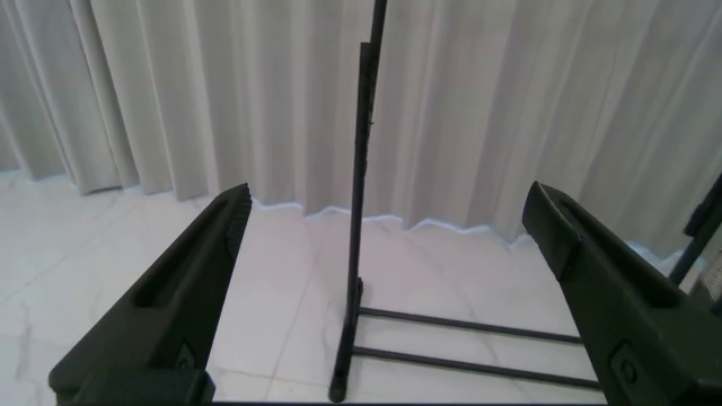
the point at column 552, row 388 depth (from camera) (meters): 0.91
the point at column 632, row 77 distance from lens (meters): 1.16
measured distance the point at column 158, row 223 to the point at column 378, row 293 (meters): 0.87
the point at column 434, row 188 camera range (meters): 1.46
